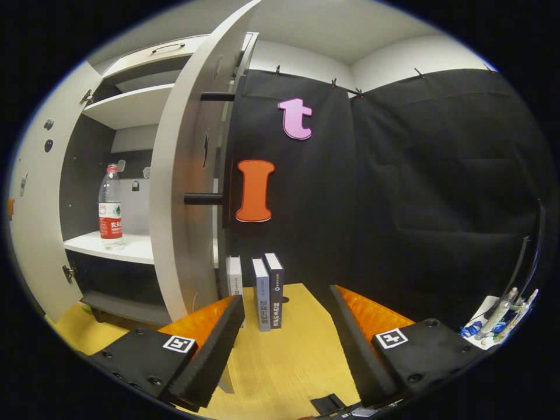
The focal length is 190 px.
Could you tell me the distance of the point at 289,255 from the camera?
885mm

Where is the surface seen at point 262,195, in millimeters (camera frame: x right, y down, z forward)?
(-79, -75, 825)

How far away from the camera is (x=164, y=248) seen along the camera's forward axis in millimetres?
97

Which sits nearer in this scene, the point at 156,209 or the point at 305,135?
the point at 156,209

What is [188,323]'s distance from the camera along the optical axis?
8.5 centimetres

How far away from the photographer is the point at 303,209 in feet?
2.891

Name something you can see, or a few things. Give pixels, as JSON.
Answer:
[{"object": "wooden table", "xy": [286, 361]}]

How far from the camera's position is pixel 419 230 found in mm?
651

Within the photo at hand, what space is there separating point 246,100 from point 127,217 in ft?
2.655

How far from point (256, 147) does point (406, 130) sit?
2.445ft

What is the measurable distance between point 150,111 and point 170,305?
62.8cm

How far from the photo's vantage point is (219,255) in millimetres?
326

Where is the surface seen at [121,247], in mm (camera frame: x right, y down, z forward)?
(-405, 103, 339)

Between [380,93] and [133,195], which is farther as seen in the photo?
[380,93]

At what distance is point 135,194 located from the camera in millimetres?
526

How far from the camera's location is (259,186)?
2.688ft

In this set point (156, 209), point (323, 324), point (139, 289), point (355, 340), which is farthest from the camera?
point (323, 324)

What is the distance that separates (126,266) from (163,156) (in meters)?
0.772
